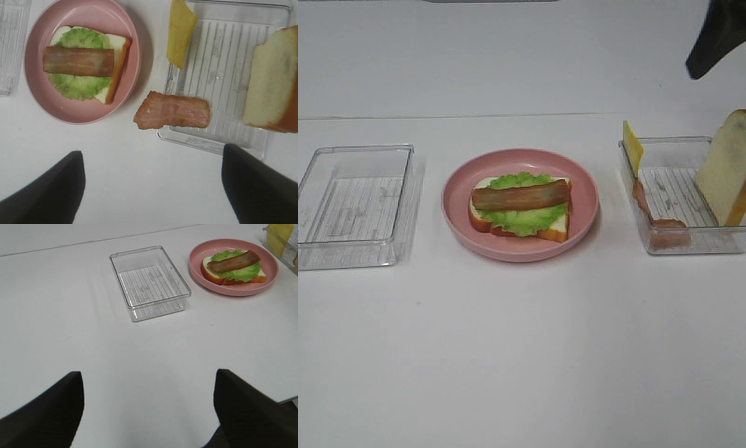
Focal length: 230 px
Query: Q: lateral offset of the plate located at (233, 290) from the end effector's fingertips. Use cm.
Result: 19.1 centimeters right.
Query: Along the tool's pointing axis, how far past the tip is the plate located at (233, 290), in cm?
Result: 39.1 centimeters.
